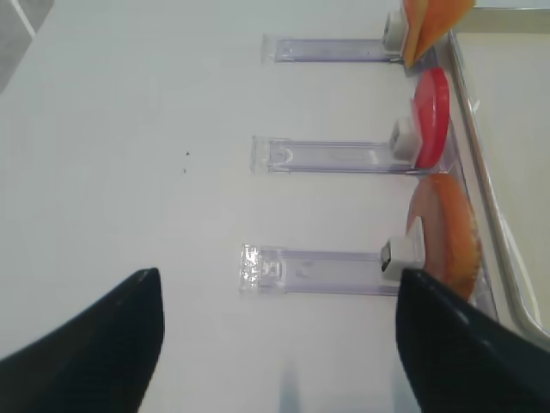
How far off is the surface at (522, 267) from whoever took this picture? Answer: About 32.6 centimeters
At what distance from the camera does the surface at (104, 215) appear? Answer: About 36.5 centimeters
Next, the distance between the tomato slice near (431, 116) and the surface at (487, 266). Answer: About 12.3 centimeters
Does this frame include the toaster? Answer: No
